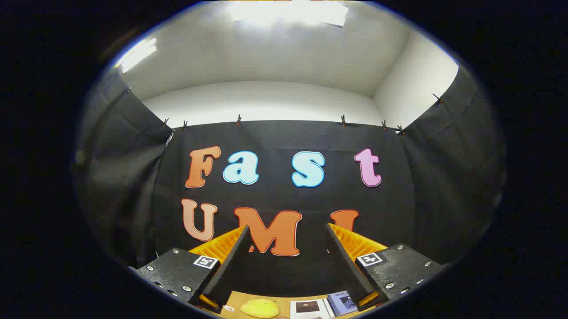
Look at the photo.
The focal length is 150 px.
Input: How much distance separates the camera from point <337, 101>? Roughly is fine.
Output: The camera is 2.07 m from point <337, 101>.
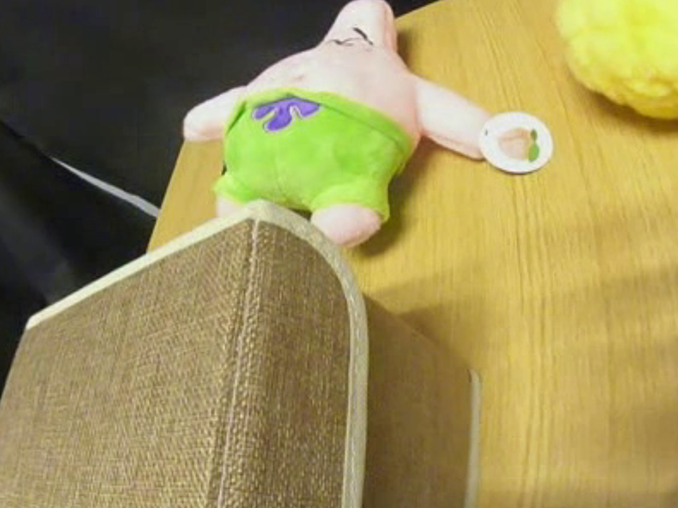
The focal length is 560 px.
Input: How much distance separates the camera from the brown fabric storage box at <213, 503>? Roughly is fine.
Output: The camera is 0.13 m from the brown fabric storage box at <213, 503>.
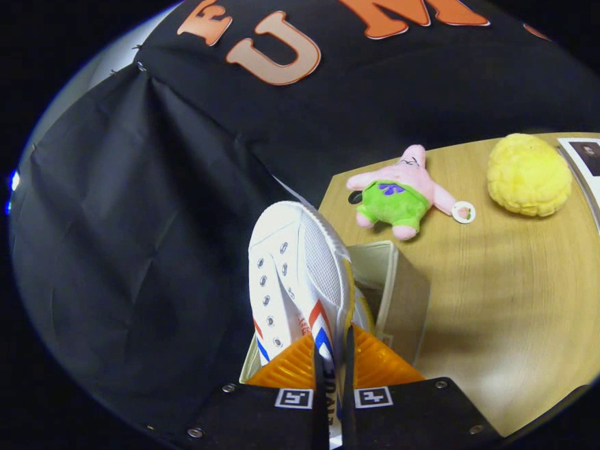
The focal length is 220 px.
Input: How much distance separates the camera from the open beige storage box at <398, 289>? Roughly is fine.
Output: The camera is 0.21 m from the open beige storage box at <398, 289>.
